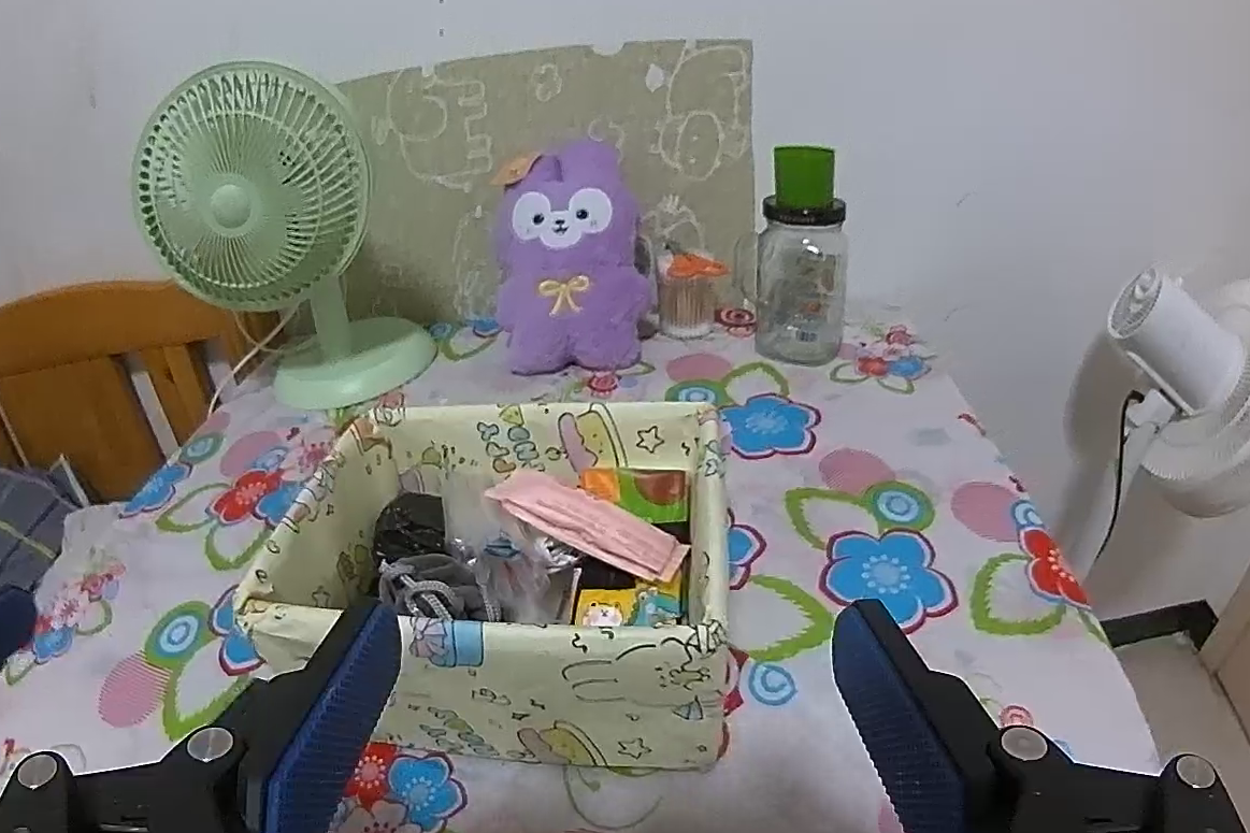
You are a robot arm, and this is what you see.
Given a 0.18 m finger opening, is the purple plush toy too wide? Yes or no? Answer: no
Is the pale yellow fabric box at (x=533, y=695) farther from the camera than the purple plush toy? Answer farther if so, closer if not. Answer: closer
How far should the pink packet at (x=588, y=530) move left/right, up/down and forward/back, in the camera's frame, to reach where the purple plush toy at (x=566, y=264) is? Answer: left 0.030 m, up 0.188 m, forward 0.270 m
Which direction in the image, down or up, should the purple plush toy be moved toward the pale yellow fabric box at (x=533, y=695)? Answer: down
